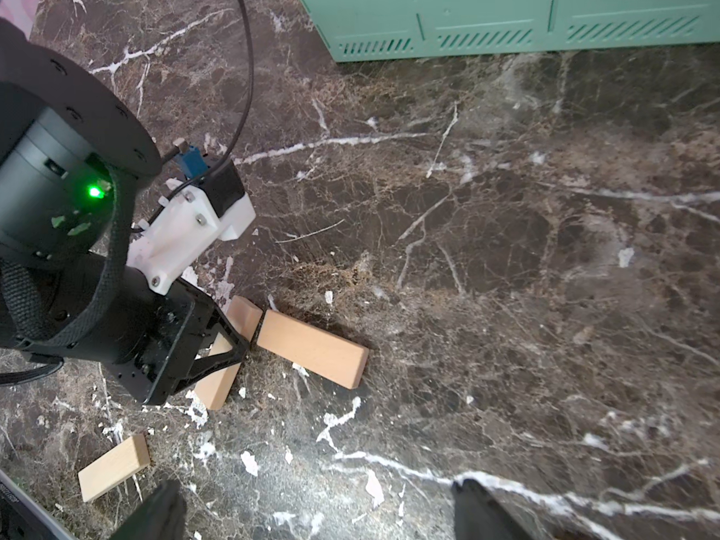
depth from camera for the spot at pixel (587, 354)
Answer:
Around 0.233 m
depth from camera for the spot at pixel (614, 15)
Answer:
Around 0.238 m
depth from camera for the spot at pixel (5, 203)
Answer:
Around 0.120 m
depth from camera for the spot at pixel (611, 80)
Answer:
Around 0.256 m
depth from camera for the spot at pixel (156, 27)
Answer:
Around 0.434 m
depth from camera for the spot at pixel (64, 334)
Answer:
Around 0.153 m
